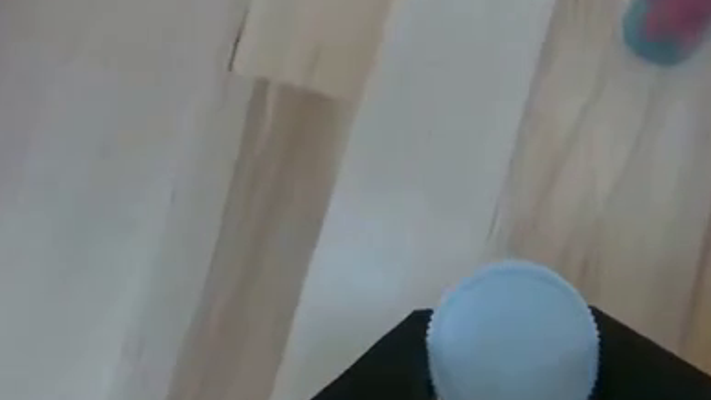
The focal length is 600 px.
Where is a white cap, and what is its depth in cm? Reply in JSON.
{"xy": [517, 351], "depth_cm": 9.0}
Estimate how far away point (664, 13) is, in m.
0.137
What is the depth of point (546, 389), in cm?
8.9
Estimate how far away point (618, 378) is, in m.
0.080
